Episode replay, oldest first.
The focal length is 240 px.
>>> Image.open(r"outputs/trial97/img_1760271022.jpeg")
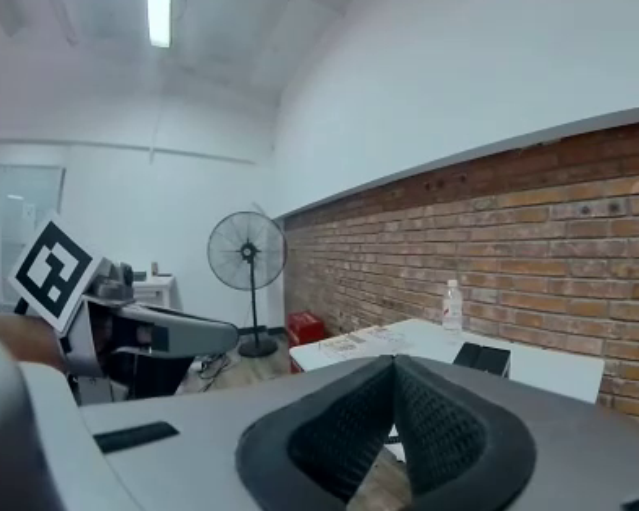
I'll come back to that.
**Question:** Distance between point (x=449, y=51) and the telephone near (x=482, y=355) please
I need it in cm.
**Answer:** 110.7 centimeters

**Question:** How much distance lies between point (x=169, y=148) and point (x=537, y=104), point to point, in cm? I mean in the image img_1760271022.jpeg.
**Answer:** 350.6 centimeters

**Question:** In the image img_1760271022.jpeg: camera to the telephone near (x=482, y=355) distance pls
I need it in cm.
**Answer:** 46.6 centimeters

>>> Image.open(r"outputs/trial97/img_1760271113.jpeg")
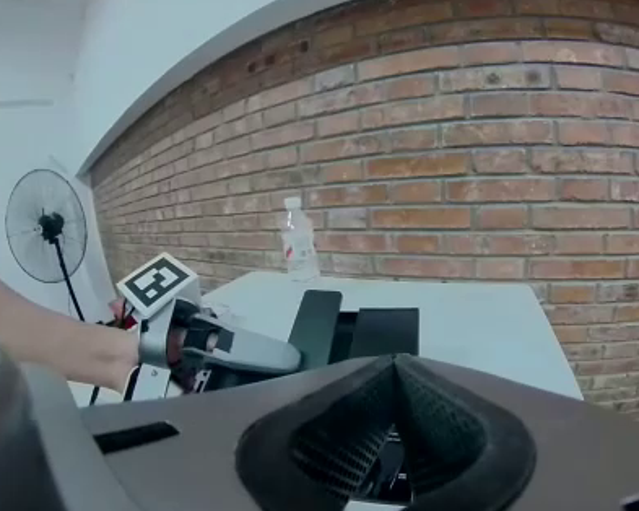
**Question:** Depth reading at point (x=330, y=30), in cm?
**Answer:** 49.1 centimeters

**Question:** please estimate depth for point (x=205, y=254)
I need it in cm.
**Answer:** 101.9 centimeters

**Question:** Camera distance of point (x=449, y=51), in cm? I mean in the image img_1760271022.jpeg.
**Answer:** 70.2 centimeters

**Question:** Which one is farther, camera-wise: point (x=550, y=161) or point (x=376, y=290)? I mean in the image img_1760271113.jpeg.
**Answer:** Point (x=376, y=290)

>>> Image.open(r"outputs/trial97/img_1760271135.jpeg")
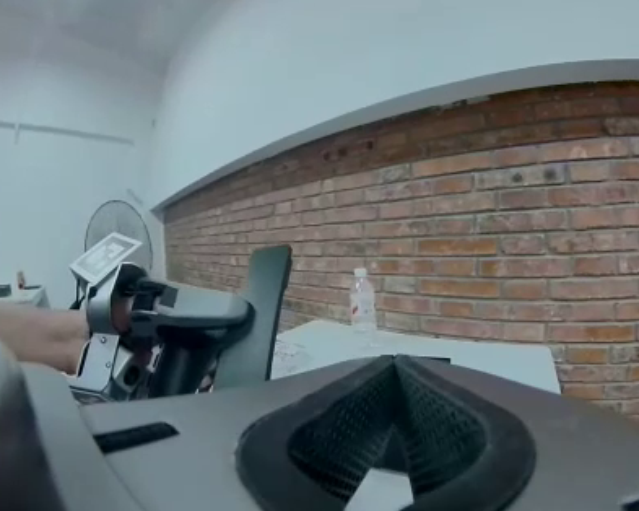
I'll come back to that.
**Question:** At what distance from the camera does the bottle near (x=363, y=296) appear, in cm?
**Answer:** 64.7 centimeters

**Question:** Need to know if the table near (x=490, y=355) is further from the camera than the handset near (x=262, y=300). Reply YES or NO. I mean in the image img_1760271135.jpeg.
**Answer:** YES

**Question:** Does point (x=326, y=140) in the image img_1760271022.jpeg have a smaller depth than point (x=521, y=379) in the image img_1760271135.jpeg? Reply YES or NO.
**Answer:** NO

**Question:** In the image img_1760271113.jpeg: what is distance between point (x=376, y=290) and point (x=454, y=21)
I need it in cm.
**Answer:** 64.1 centimeters

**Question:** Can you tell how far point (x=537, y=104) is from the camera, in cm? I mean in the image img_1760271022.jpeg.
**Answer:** 43.8 centimeters

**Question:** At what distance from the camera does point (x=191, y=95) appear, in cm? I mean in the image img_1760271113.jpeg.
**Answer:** 83.9 centimeters

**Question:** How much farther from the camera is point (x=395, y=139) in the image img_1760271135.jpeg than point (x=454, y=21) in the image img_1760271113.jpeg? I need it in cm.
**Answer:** 36.8 centimeters

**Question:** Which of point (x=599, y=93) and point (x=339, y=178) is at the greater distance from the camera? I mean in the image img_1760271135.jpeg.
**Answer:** Point (x=339, y=178)

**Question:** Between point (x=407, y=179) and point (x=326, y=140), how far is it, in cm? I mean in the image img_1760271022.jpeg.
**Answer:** 84.0 centimeters

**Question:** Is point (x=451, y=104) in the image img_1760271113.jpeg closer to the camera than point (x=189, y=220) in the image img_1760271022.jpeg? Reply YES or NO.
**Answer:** YES

